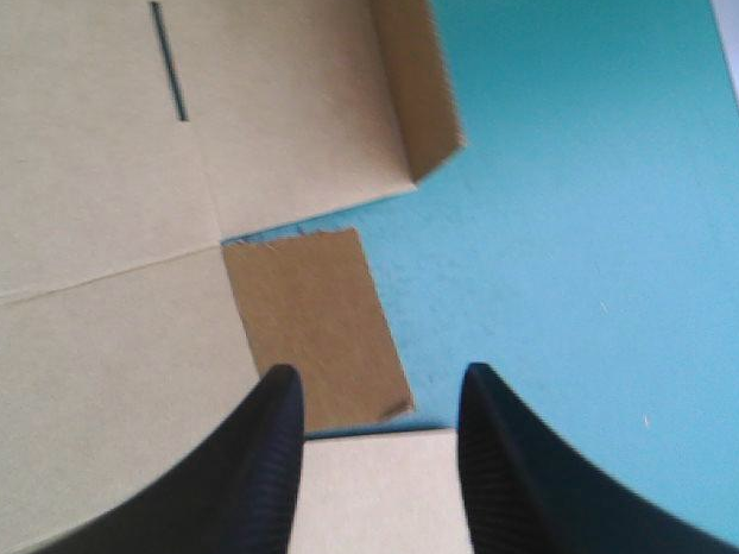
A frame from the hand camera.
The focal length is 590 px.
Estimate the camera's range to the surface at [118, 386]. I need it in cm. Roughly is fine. approx. 26 cm
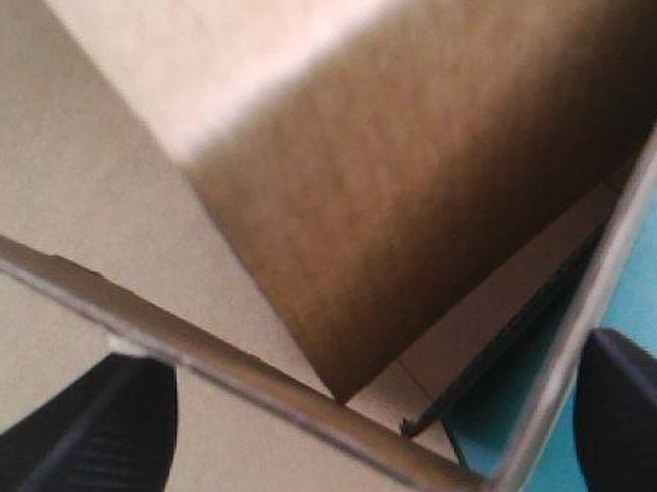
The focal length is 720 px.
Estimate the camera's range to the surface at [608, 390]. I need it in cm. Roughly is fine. approx. 11 cm
